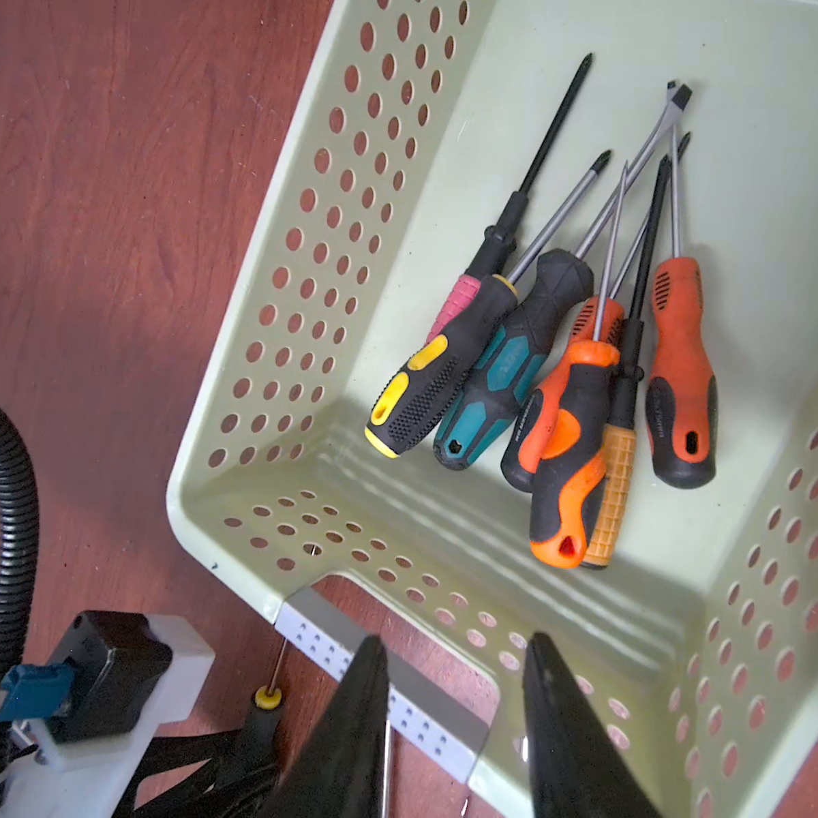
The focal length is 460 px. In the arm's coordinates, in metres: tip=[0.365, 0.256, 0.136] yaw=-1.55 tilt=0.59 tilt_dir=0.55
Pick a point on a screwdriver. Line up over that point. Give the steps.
Screwdriver: pixel (502, 234)
Where the gripper would land: (533, 560)
Offset right in the image ≈ -0.019 m
Offset up in the image ≈ 0.127 m
Image right, in the arm's axes = (cos(yaw), sin(yaw)) = (cos(-1.55), sin(-1.55)) = (0.021, -1.000)
Image up, in the arm's axes = (-sin(yaw), cos(yaw)) = (1.000, 0.021)
Move = offset right × image right + offset up × image up = -0.019 × (0.021, -1.000) + 0.127 × (1.000, 0.021) = (0.127, 0.022) m
Goal = tip + move = (0.365, 0.256) + (0.127, 0.022) = (0.492, 0.278) m
Distance to move = √(0.127² + 0.022²) = 0.129 m
Already lined up (within 0.02 m)? 0.129 ≥ 0.02, so no
